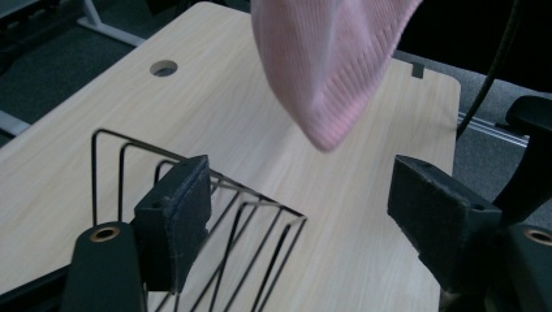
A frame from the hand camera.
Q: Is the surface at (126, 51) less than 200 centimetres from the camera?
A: yes
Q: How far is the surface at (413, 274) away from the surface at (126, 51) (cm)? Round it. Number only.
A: 177
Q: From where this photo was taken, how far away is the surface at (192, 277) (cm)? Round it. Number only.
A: 32
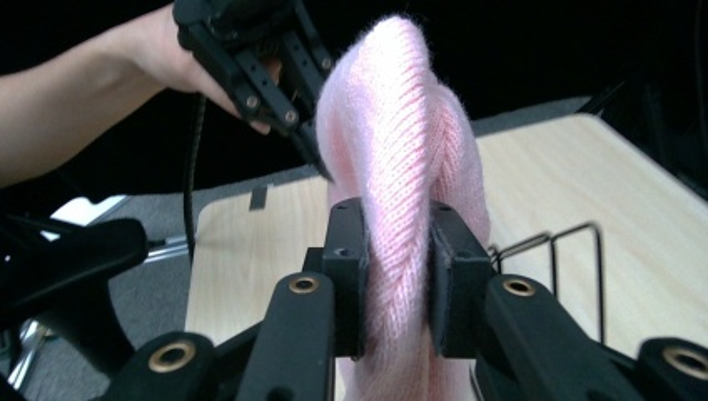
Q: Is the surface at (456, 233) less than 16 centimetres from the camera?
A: yes
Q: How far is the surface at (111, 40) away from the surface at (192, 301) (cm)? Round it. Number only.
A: 27
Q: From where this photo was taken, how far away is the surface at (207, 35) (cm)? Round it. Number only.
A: 20
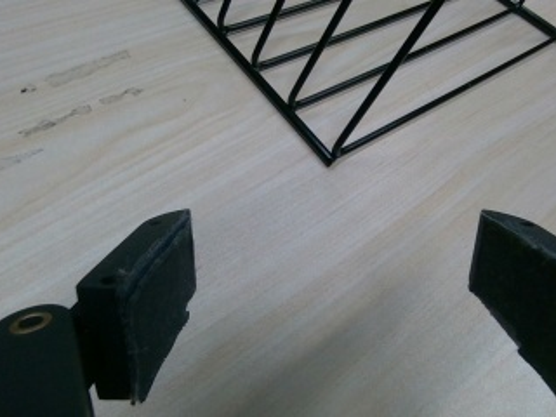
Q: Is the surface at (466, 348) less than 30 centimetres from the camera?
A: yes
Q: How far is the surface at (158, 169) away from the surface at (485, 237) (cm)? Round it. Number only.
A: 12
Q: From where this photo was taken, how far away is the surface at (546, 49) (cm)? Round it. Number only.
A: 22
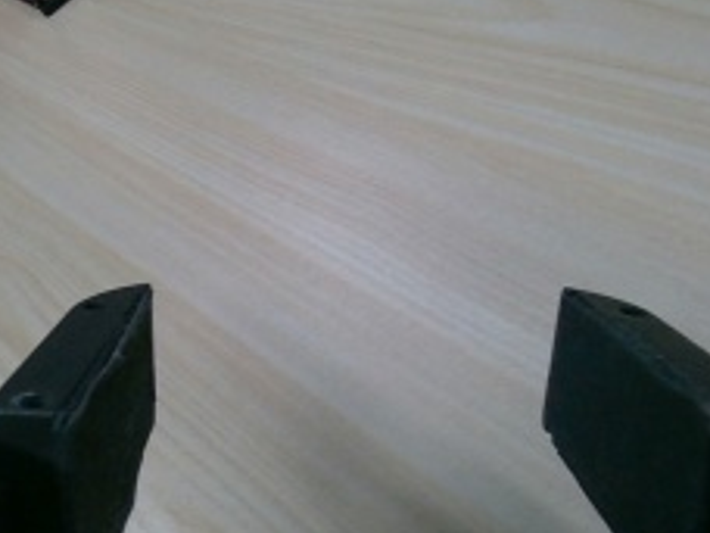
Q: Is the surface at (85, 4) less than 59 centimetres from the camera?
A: yes
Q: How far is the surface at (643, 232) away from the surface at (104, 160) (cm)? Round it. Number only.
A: 16
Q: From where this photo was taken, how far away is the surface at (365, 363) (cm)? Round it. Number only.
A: 15
